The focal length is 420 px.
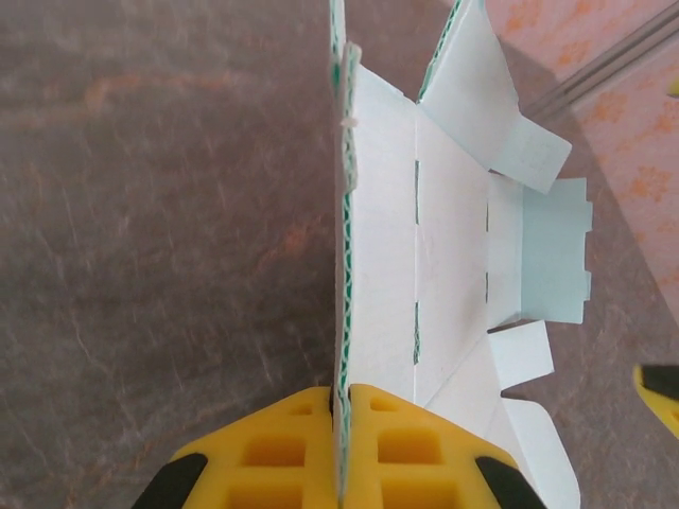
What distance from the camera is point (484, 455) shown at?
0.063m

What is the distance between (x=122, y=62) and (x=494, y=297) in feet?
0.745

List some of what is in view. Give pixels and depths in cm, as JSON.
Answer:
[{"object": "paper box", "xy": [451, 223], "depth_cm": 16.3}]

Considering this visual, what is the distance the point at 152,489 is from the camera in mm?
55

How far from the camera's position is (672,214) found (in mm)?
588

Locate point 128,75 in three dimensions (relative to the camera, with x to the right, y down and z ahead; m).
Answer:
(-0.100, -0.088, 0.202)

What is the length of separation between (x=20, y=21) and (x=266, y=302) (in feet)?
0.536

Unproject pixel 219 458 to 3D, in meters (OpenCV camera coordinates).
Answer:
(-0.017, 0.030, 0.062)

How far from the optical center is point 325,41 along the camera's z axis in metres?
0.315

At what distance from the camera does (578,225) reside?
249 millimetres

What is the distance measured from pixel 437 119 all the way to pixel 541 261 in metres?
0.154

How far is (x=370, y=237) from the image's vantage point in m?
0.108

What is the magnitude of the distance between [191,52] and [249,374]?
17.9 centimetres

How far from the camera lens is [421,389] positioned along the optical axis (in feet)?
0.457

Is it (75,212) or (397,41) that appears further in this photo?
(397,41)

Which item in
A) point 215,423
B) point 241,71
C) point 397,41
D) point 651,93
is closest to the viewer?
point 215,423

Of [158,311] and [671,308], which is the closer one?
[158,311]

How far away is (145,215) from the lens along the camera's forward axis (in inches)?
7.07
